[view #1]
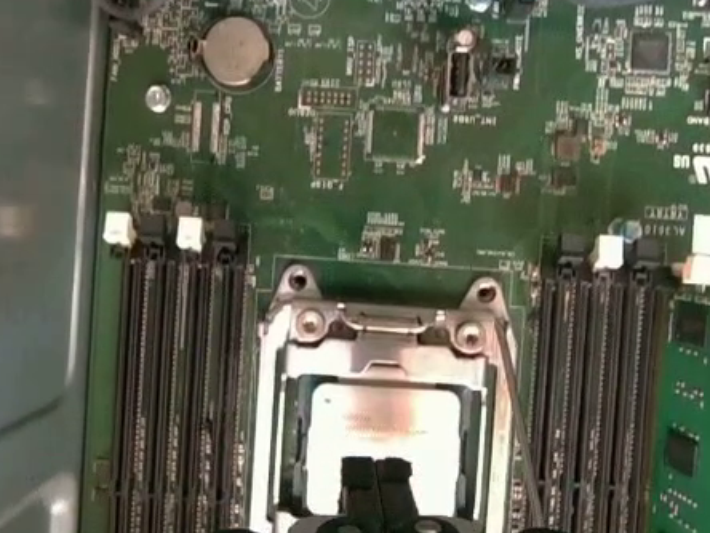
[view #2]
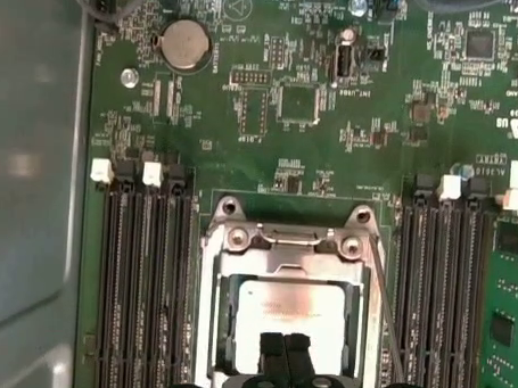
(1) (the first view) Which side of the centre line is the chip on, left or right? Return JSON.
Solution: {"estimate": "right"}
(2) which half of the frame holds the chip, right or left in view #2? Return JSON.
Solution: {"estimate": "right"}
